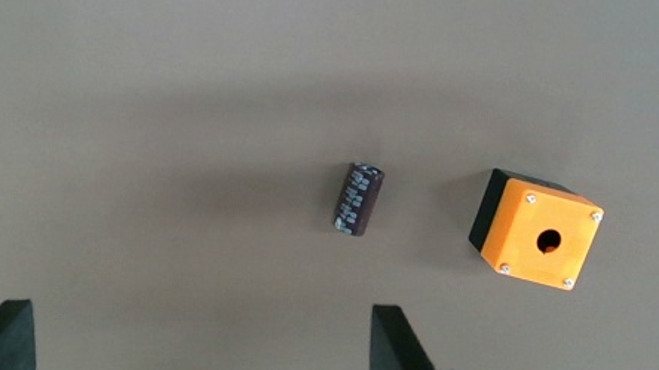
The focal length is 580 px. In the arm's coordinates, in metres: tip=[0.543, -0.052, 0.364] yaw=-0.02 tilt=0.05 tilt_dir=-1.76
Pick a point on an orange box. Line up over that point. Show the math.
Orange box: pixel (533, 232)
Spot straight below the gripper: (233, 107)
Error right in the picture ≈ 0.253 m
Error up in the picture ≈ -0.099 m
Picture right, in the arm's axes = (cos(yaw), sin(yaw)) = (cos(-0.02), sin(-0.02)) = (1.000, -0.020)
Picture up, in the arm's axes = (-sin(yaw), cos(yaw)) = (0.020, 1.000)
Move = error right · picture right + error up · picture up = 0.253 · (1.000, -0.020) + (-0.099) · (0.020, 1.000) = (0.251, -0.104) m
Target = tip + move = (0.543, -0.052) + (0.251, -0.104) = (0.794, -0.156) m
Length of the move = √(0.251² + (-0.104)²) = 0.272 m
Lined up to begin with (within 0.02 m)? 0.272 ≥ 0.02, so no
